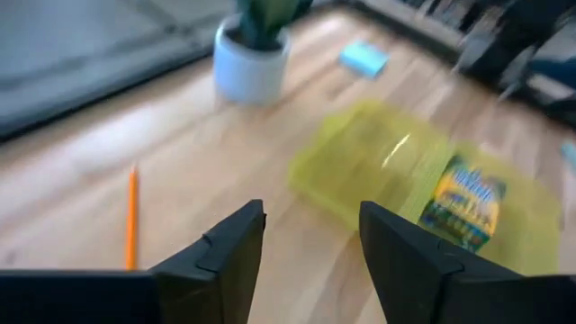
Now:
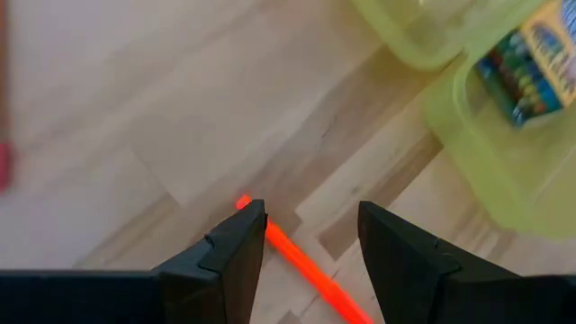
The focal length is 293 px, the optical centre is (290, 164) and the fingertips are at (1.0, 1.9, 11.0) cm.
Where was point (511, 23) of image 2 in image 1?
[428, 196]
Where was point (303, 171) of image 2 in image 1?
out of view
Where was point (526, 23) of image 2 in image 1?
[437, 194]
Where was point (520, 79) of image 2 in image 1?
[454, 226]
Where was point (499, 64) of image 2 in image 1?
[435, 219]
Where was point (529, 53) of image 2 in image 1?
[447, 210]
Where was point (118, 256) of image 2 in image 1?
out of view
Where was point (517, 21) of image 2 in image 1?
[431, 194]
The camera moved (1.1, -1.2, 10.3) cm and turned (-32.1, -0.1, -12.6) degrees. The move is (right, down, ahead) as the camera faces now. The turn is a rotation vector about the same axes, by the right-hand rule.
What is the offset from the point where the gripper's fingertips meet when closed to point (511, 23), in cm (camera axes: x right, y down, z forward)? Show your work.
In image 1: (428, 196)
Lens distortion: small
With the camera's turn undone = (428, 196) rotated by (32.1, 0.1, 12.6) degrees = (447, 57)
Disparity in x = 447 - 511 = -64 px
Pixels from centre = 447 - 290 = 157 px
Depth = (focal length * move right - pixels from centre * move ahead) / disparity = (293 * 1.1 - 157 * 10.3) / (-64) = (322.3 - 1617.1) / (-64) = -1294.8 / (-64) = 20.2 cm
Right of the camera: about 15.5 cm
Down from the camera: about -9.9 cm
Offset = (right, down, depth) - fingertips = (15.5, -9.9, 20.2) - (1.0, 1.9, 11.0) = (14.5, -11.8, 9.2) cm
Between the fingers? no
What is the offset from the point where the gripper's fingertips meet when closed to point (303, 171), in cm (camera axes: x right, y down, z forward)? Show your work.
In image 1: out of view, so can't triangulate
Depth: about 17.2 cm
Right of the camera = (x - centre x) * depth / focal length = (303 - 290) * 17.2 / 293 = 0.8 cm
Down from the camera = (y - centre y) * depth / focal length = (171 - 164) * 17.2 / 293 = 0.4 cm
Offset = (right, down, depth) - fingertips = (0.8, 0.4, 17.2) - (1.0, 1.9, 11.0) = (-0.2, -1.5, 6.2) cm
Between the fingers? no
